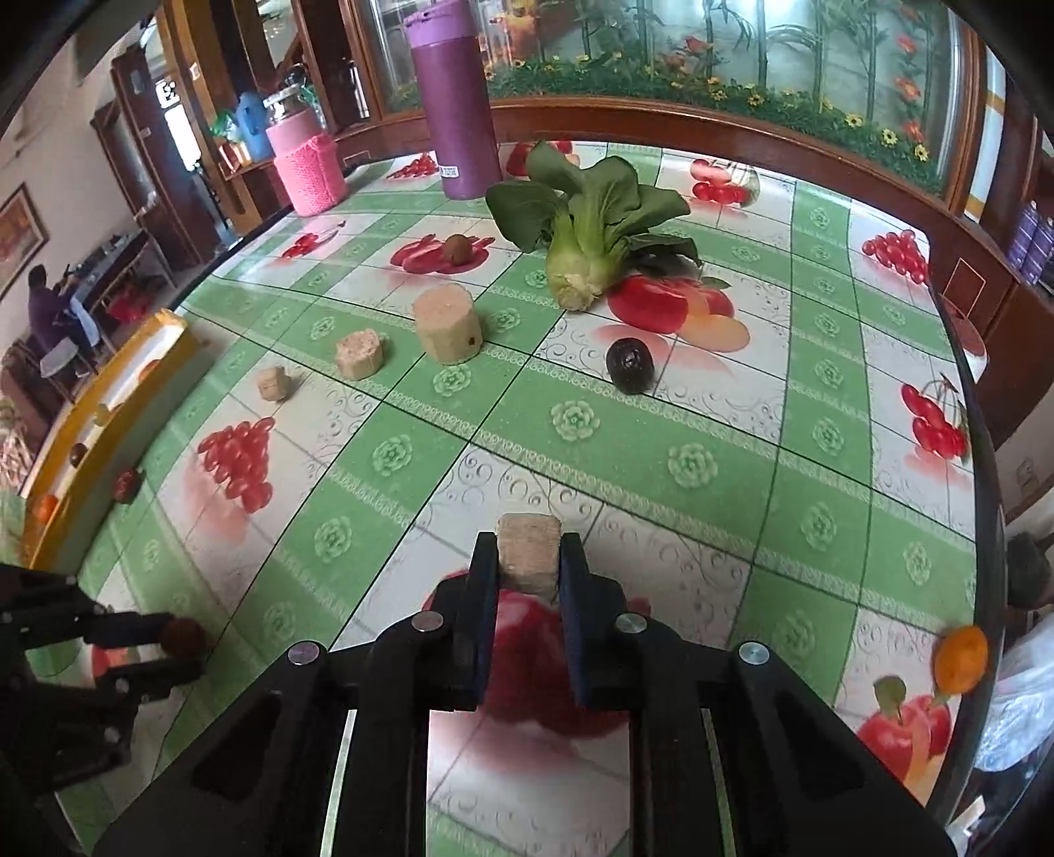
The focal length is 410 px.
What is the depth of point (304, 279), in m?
0.31
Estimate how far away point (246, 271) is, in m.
0.36
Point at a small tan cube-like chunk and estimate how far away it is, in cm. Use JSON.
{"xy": [528, 552], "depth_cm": 11.0}
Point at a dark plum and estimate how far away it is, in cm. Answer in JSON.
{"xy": [630, 364], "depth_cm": 17.9}
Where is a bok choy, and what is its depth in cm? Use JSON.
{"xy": [585, 231], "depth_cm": 21.2}
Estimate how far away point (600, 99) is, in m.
0.77
